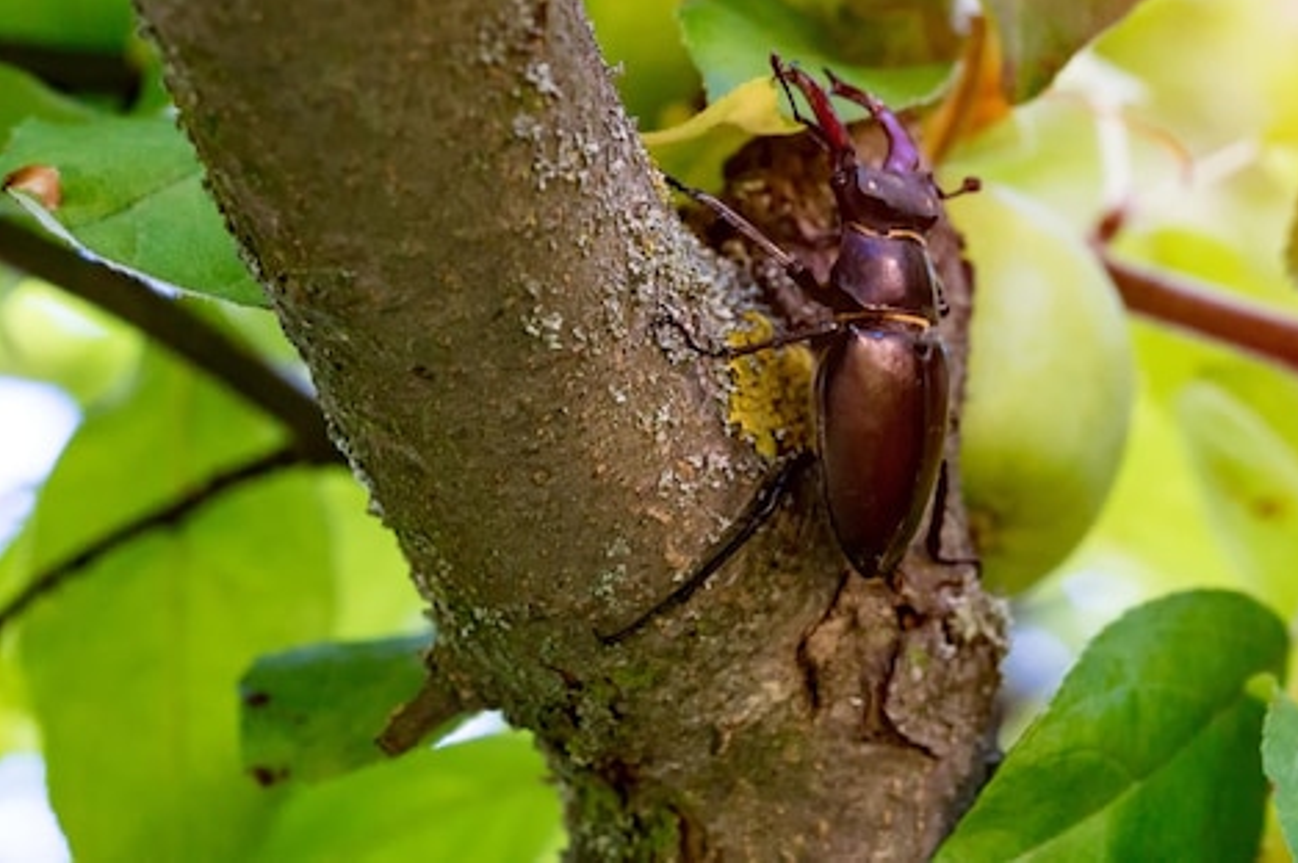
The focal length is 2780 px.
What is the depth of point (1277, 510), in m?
0.452
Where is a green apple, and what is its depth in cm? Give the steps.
Pixel: (1039, 385)
Opposite edges: (1036, 203), (1041, 576)
Span in the image = sqrt((1041 - 1036)^2 + (576 - 203)^2) = 373 px
Actual span: about 4.9 cm
Depth = focal length * actual span / span in the image = 2780 * 4.9 / 373 = 36.5 cm
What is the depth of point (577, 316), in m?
0.270
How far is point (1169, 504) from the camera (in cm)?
51.5
